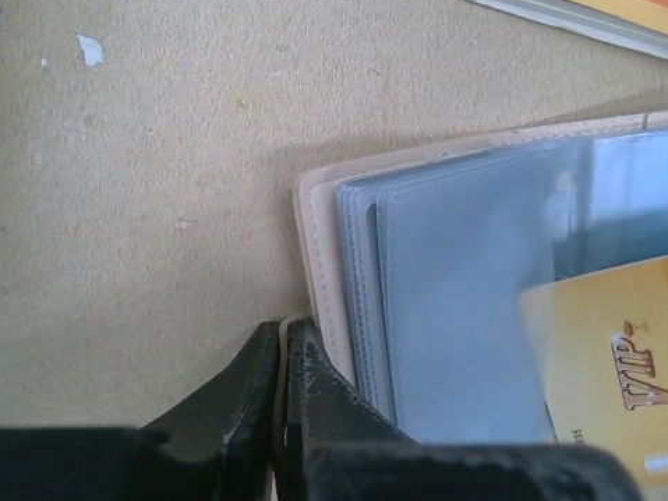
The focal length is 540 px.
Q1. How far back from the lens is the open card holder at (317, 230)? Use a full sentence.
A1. The open card holder at (317, 230) appears at a camera distance of 14.0 centimeters.

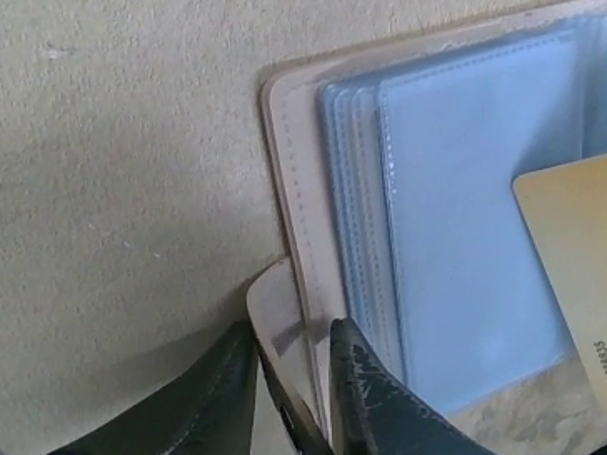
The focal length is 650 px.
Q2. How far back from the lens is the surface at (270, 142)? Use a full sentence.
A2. The surface at (270, 142) appears at a camera distance of 13.6 centimeters.

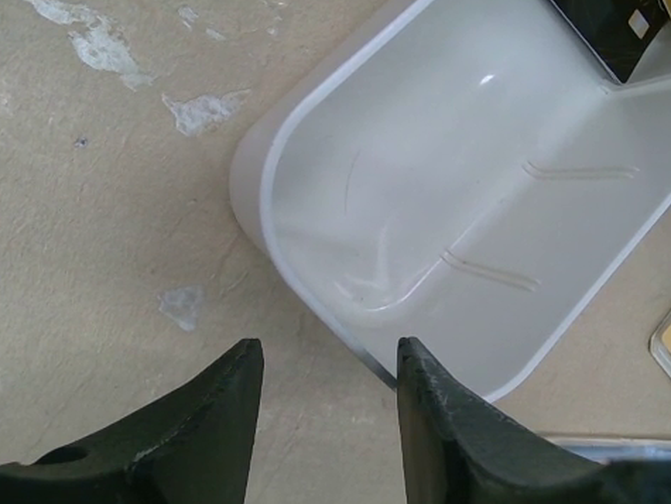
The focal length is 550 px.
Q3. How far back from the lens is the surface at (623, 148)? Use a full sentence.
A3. The surface at (623, 148) appears at a camera distance of 20.5 centimeters.

